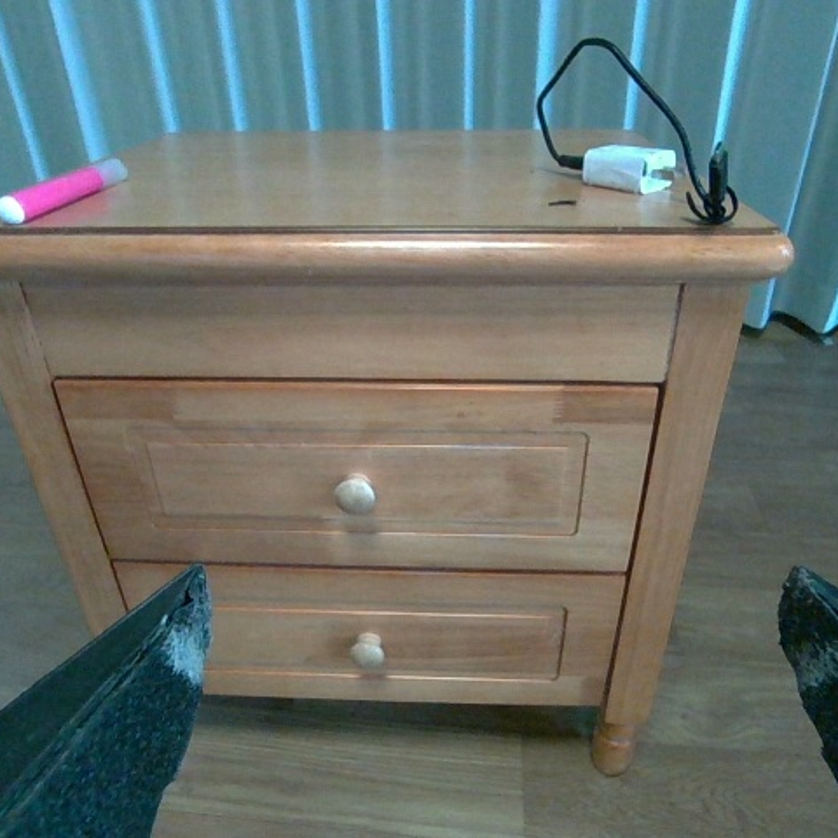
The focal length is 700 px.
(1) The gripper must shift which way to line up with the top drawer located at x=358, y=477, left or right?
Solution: left
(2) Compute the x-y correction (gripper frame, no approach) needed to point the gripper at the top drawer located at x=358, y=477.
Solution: left 0.052 metres / down 0.183 metres
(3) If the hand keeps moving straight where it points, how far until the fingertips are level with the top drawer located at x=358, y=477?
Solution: about 0.297 metres
